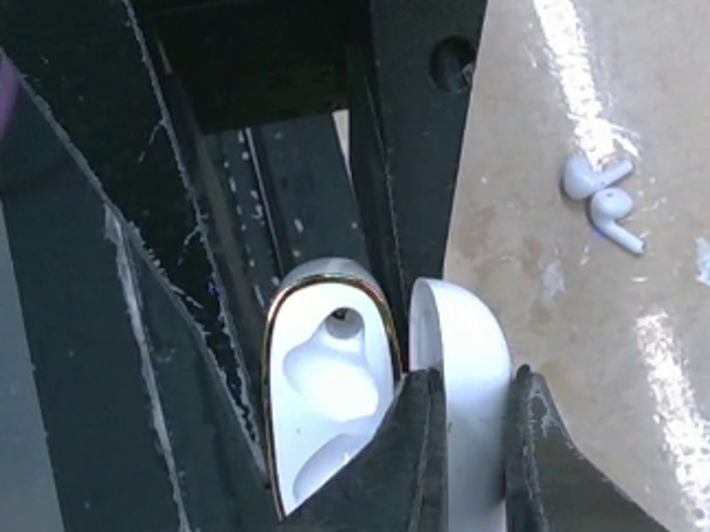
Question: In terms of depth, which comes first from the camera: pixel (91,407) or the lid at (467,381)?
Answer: lid at (467,381)

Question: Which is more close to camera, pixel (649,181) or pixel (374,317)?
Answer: pixel (374,317)

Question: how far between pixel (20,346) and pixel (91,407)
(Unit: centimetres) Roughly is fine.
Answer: 4

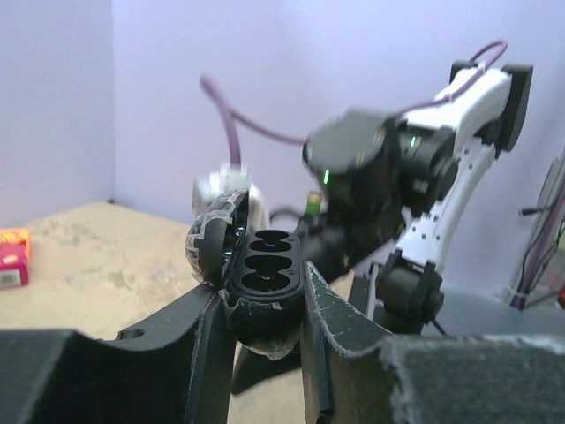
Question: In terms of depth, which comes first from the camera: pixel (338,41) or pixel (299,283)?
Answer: pixel (299,283)

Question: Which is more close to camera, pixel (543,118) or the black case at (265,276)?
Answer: black case at (265,276)

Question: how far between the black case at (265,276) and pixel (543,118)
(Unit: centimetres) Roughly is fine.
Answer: 73

